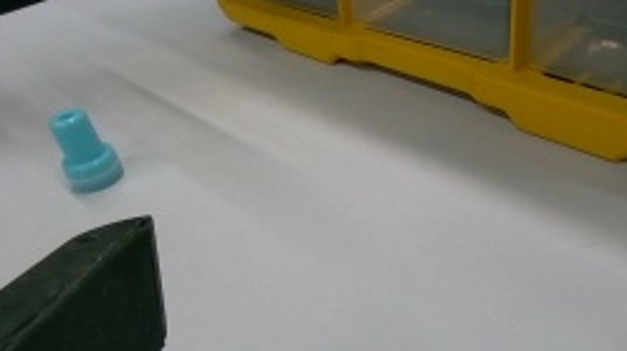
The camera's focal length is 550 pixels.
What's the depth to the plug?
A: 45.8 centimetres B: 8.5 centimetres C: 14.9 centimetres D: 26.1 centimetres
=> D
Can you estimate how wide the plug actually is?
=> 2.1 centimetres
